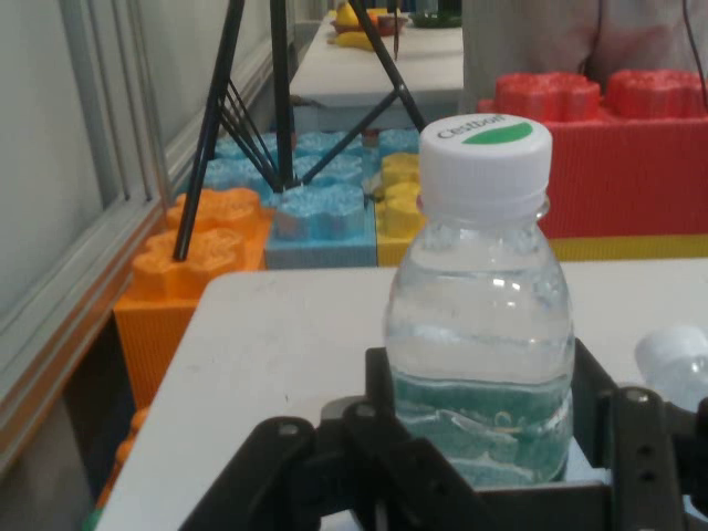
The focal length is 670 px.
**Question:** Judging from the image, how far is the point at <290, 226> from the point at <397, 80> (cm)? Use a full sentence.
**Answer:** In the real scene, the point at <290, 226> and the point at <397, 80> are separated by 25.6 centimeters, point to point.

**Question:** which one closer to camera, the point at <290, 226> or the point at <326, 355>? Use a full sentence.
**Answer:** Of the two, the point at <290, 226> and the point at <326, 355>, the one nearest the camera is the point at <326, 355>.

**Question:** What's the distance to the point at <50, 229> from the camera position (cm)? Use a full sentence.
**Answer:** From the viewpoint of this photo, the point at <50, 229> is 76.4 centimeters away.

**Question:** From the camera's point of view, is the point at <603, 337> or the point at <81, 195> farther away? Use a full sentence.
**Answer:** Seen from the camera, of the point at <81, 195> and the point at <603, 337> the further one is the point at <81, 195>.

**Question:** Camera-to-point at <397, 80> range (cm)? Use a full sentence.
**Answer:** The point at <397, 80> has a depth from the camera of 93.2 centimeters.

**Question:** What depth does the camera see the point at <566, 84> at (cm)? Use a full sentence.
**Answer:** The distance from the camera to the point at <566, 84> is 83.5 centimeters.

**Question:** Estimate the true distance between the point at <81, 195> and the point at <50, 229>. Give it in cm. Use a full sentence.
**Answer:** From the point at <81, 195> to the point at <50, 229> it is 9.8 centimeters.

